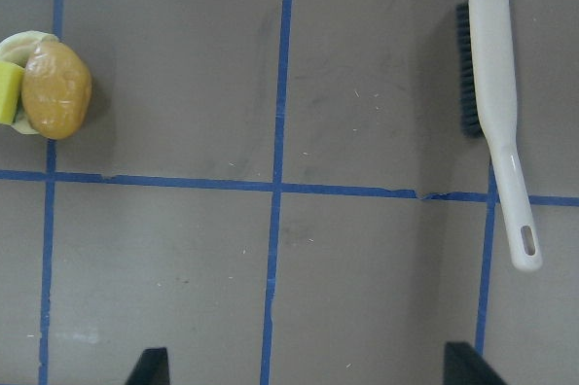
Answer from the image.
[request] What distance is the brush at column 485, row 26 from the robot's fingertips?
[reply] 404mm
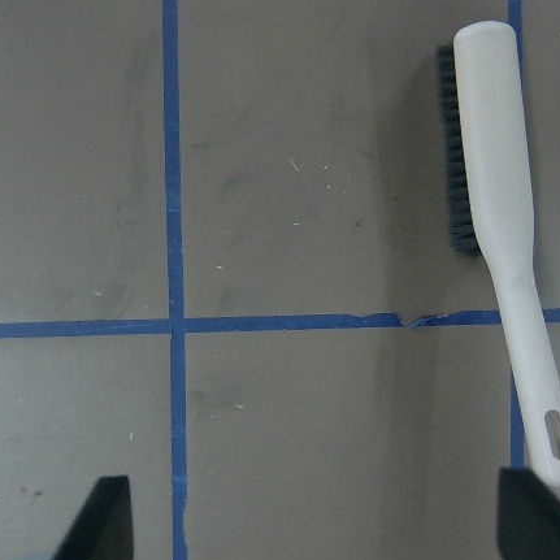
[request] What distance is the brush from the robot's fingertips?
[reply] 262mm
